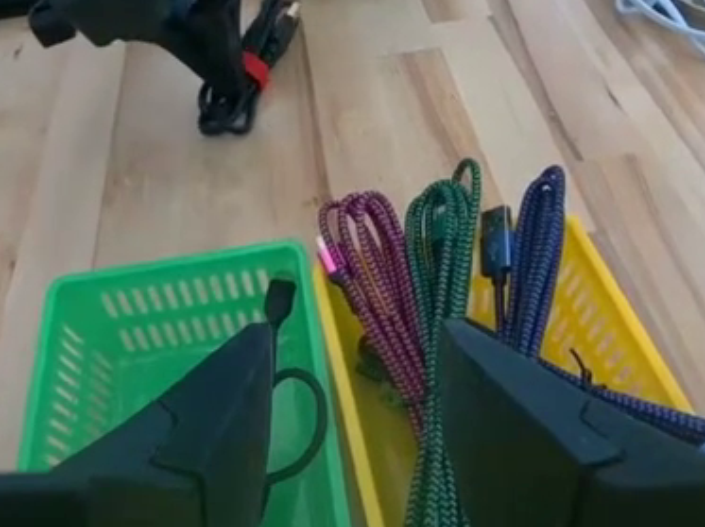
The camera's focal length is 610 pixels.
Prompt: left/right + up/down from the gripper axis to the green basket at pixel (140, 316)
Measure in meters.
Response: 0.084 left / 0.074 down

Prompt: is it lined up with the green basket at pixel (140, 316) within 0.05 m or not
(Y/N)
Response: N

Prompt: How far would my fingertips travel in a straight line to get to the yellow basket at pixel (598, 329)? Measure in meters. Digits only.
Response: 0.166

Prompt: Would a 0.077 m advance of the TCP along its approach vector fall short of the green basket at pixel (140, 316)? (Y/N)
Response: Y

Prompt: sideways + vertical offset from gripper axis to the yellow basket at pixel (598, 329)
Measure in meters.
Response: 0.104 right / 0.059 down

